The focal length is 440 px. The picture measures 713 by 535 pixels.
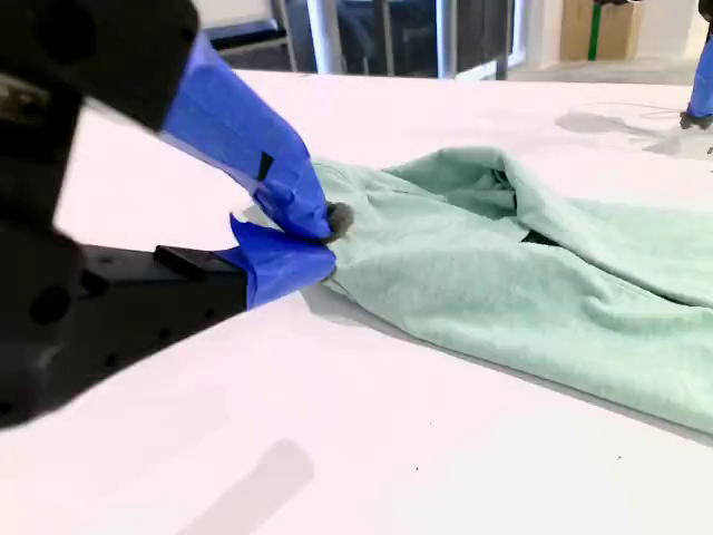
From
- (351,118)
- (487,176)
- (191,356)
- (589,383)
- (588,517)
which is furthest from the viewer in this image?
(351,118)

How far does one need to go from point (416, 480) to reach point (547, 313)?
0.06 m

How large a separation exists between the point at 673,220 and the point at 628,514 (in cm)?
11.9

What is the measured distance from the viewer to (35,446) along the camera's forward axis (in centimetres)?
11.5

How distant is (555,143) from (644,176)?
7.0cm

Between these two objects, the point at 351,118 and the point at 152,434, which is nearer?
the point at 152,434

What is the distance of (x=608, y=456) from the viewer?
0.309ft

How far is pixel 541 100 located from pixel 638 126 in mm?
107

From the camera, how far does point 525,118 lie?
1.077 feet

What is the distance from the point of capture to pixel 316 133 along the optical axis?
363 millimetres

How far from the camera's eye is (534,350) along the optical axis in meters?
0.12

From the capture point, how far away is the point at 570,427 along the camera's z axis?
0.333ft

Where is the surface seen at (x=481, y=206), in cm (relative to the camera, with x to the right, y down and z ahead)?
(5.1, -2.8, 18.3)

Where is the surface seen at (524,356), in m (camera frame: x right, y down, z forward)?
(0.044, 0.022, 0.117)

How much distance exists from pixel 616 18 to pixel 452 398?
2.64 metres

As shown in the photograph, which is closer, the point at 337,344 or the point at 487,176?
the point at 337,344

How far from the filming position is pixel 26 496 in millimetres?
102

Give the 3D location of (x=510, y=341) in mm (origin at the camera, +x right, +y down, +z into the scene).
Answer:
(41, 19, 120)

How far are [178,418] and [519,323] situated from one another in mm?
98

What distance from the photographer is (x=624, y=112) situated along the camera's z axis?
0.31 metres

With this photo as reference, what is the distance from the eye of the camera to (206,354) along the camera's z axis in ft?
0.45

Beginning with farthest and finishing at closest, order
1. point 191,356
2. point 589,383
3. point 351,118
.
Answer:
1. point 351,118
2. point 191,356
3. point 589,383

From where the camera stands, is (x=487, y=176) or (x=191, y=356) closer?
(x=191, y=356)
